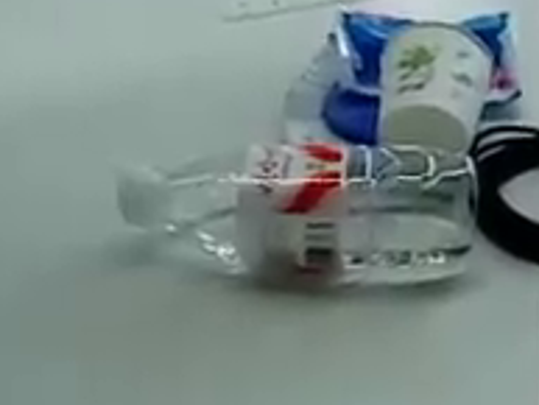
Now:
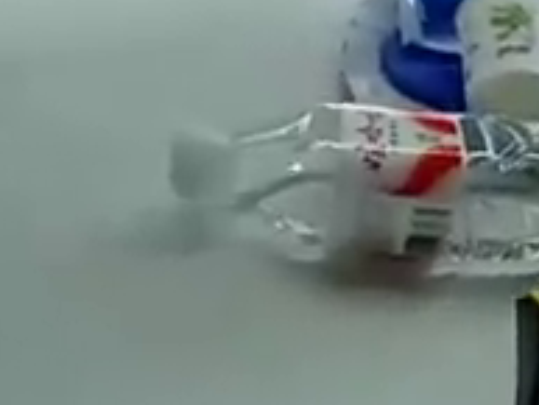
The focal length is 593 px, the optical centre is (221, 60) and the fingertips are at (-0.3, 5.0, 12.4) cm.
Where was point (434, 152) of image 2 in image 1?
[316, 178]
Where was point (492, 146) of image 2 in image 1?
[371, 171]
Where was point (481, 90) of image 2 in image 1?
[384, 125]
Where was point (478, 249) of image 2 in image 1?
[382, 259]
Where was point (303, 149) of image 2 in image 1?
[215, 182]
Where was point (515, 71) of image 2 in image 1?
[411, 106]
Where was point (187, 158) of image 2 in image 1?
[129, 194]
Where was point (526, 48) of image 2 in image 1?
[422, 85]
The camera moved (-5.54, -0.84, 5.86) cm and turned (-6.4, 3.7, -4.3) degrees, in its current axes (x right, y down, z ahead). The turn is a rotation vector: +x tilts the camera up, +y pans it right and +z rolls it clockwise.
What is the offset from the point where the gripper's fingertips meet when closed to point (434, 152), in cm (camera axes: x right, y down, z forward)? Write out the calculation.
Match in image 1: (316, 178)
Lens distortion: large, but it mostly cancels out here
Corrected for the turn = (316, 178) rotated by (6.4, -3.7, 4.3) degrees = (269, 115)
Disparity in x = 269 - 434 = -165 px
Pixels from centre = 269 - 221 = 48 px
Depth = (focal length * move right - pixels from centre * move ahead) / disparity = (593 * (-5.54) - 48 * 5.86) / (-165) = (-3285.22 - 281.28) / (-165) = -3566.5 / (-165) = 21.6 cm
Right of the camera ≈ 8.2 cm
Down from the camera ≈ 3.5 cm
From the fingertips = (right, down, depth) - fingertips = (8.2, 3.5, 21.6) - (-0.3, 5.0, 12.4) = (8.5, -1.5, 9.2) cm
If I closed now, would that point be between the fingertips? no
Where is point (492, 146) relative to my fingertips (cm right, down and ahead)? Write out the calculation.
Match in image 1: (371, 171)
Lens distortion: too large to triangulate
Depth ≈ 21.0 cm
Right of the camera ≈ 10.5 cm
Down from the camera ≈ 3.3 cm
From the fingertips = (right, down, depth) - fingertips = (10.5, 3.3, 21.0) - (-0.3, 5.0, 12.4) = (10.8, -1.7, 8.6) cm
If I closed now, would that point be between the fingertips? no
